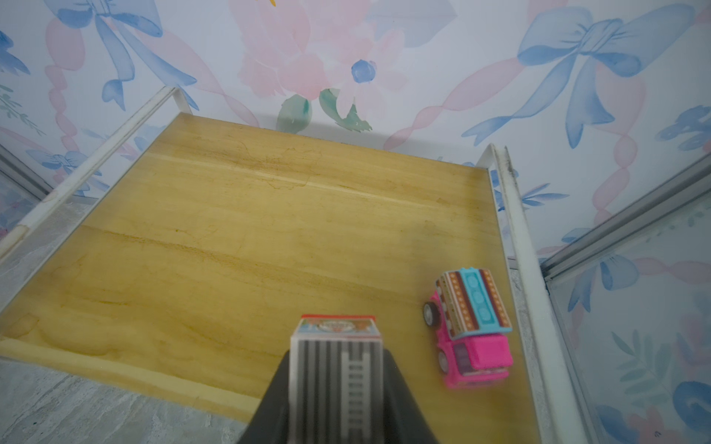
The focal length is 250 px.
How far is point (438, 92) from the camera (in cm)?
32.2
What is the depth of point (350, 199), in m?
0.193
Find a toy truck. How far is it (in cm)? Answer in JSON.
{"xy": [465, 310], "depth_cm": 11.8}
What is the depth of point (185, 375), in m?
0.127
